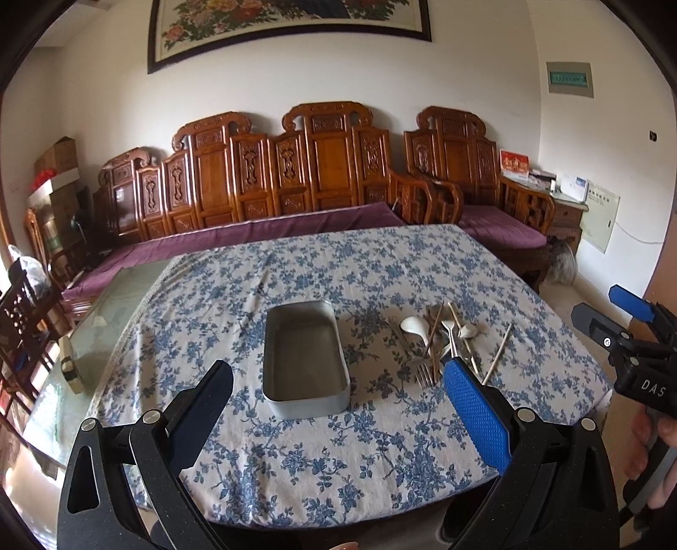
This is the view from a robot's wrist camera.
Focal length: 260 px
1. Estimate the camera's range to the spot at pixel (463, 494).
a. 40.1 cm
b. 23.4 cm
b
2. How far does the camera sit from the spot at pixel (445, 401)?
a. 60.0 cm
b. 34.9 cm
b
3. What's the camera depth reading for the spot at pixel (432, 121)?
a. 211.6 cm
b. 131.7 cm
b
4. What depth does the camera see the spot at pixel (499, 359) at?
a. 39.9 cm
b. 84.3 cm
a
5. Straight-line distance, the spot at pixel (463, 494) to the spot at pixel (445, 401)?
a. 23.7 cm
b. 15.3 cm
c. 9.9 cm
b
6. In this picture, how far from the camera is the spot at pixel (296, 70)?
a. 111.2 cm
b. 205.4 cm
a
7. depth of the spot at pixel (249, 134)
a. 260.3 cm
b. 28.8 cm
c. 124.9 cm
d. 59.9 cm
c
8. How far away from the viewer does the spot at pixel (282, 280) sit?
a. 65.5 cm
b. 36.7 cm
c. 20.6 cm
a
